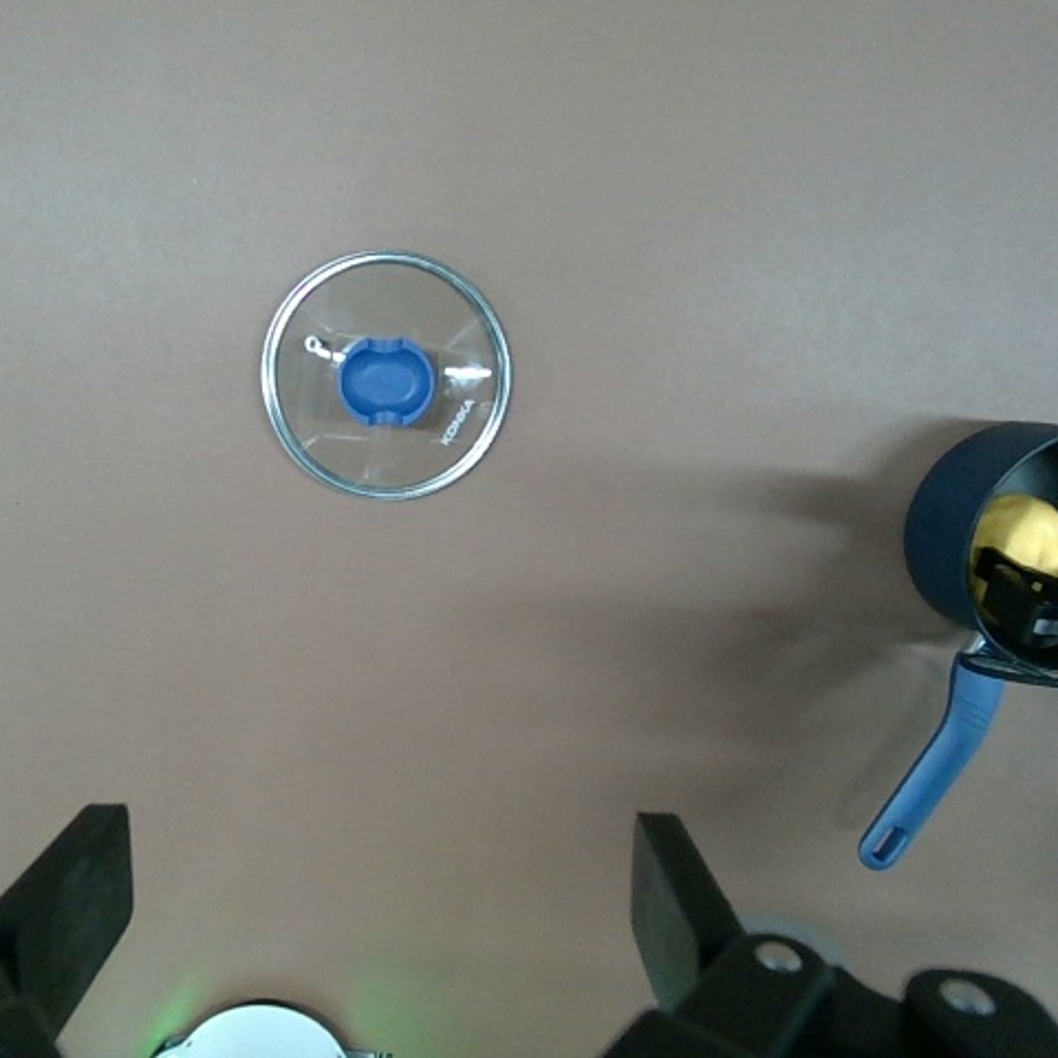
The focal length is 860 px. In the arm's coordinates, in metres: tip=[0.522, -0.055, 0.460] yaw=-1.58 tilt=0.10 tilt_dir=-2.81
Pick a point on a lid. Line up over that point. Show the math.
Lid: pixel (386, 373)
Going straight down, the gripper lands at: (400, 506)
Offset right in the image: about -0.006 m
Offset up in the image: about 0.095 m
Image right, in the arm's axes = (cos(yaw), sin(yaw)) = (cos(-1.58), sin(-1.58)) = (-0.009, -1.000)
Image up, in the arm's axes = (-sin(yaw), cos(yaw)) = (1.000, -0.009)
Move = offset right * image right + offset up * image up = -0.006 * (-0.009, -1.000) + 0.095 * (1.000, -0.009) = (0.095, 0.005) m
Target = tip + move = (0.522, -0.055) + (0.095, 0.005) = (0.617, -0.050) m
Distance to move = sqrt(0.095^2 + 0.005^2) = 0.095 m
Lined up before the move (within 0.02 m)? 0.095 >= 0.02, so no
